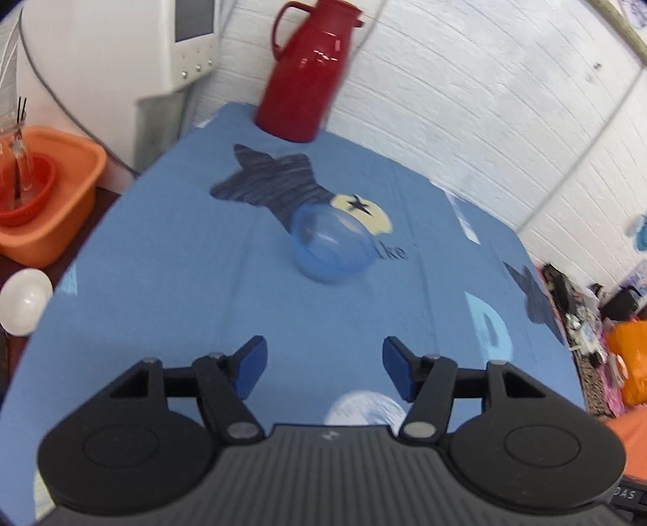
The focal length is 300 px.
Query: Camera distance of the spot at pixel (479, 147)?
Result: Estimated at 0.657 m.
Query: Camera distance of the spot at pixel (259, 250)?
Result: Estimated at 0.337 m.
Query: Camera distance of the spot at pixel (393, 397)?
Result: Estimated at 0.286 m.
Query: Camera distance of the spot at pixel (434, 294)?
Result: Estimated at 0.423 m.
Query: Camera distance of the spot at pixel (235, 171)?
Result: Estimated at 0.413 m.
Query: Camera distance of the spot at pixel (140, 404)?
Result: Estimated at 0.060 m.
